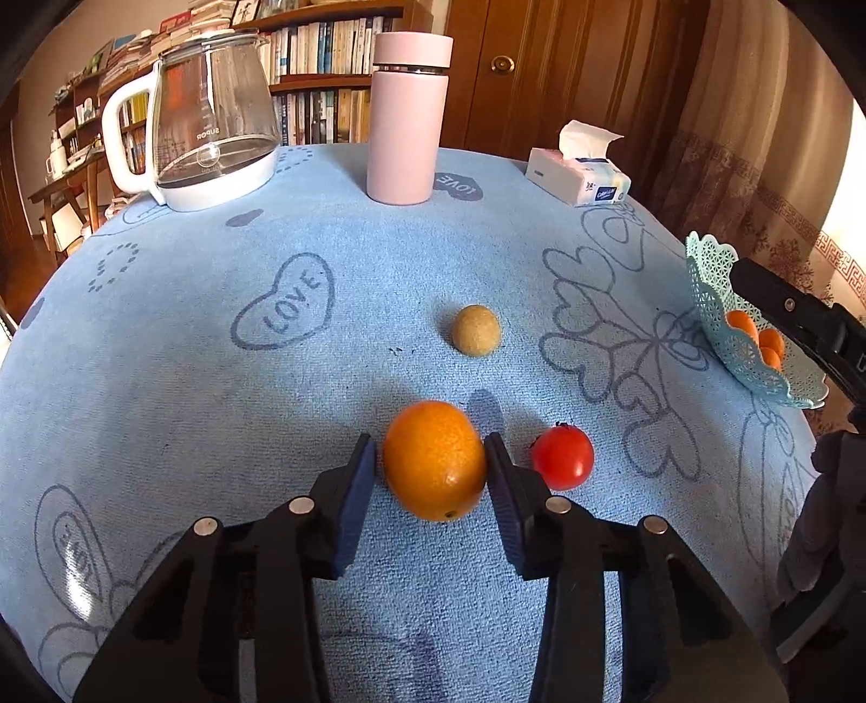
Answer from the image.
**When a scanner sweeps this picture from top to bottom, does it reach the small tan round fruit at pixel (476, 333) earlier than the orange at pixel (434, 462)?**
yes

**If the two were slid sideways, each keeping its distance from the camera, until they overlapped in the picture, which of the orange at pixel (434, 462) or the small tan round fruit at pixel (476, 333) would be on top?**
the orange

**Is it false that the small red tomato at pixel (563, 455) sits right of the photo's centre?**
no

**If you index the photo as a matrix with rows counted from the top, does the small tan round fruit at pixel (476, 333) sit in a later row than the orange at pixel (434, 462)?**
no

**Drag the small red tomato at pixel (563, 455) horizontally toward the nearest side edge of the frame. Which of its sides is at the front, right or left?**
right

